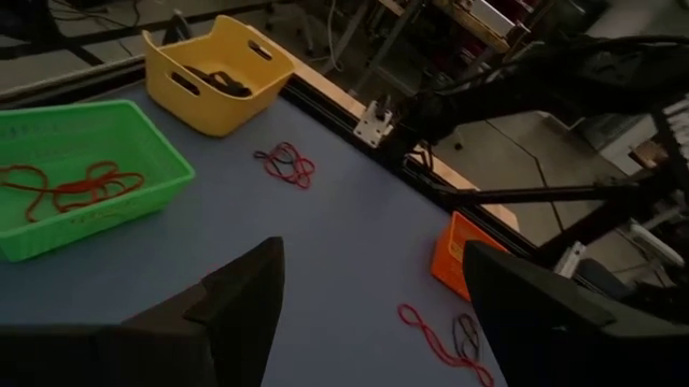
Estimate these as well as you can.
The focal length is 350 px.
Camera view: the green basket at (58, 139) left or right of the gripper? left
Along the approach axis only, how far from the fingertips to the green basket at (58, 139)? 22.0 cm
